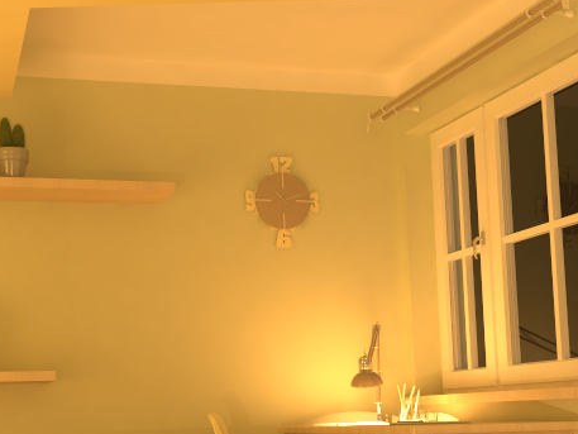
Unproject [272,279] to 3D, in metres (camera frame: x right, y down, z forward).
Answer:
(-0.08, 0.29, 5.20)

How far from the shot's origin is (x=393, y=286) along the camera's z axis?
5393 millimetres

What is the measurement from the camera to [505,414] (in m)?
4.51

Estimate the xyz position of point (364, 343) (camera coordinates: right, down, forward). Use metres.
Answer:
(0.36, 0.60, 5.29)

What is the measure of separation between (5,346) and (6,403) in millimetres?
244

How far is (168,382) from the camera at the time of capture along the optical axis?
16.2ft

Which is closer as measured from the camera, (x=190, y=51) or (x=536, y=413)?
(x=536, y=413)

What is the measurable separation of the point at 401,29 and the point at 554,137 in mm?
843

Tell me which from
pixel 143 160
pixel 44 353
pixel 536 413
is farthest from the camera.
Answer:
pixel 143 160

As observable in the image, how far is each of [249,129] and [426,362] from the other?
138 cm

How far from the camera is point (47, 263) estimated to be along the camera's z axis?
487 cm

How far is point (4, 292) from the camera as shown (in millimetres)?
4782

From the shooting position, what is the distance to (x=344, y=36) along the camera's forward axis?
196 inches

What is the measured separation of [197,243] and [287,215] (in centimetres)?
45

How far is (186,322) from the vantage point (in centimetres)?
503

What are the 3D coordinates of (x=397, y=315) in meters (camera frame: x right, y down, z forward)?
(0.52, 0.47, 5.37)

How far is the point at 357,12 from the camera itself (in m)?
4.69

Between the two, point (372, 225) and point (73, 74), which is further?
point (372, 225)

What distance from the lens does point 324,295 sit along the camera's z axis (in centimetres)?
527

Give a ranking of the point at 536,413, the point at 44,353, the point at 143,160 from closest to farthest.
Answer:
1. the point at 536,413
2. the point at 44,353
3. the point at 143,160

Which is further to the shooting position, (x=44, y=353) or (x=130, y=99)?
(x=130, y=99)

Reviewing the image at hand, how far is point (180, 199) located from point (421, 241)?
119 cm

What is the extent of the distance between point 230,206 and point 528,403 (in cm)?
164
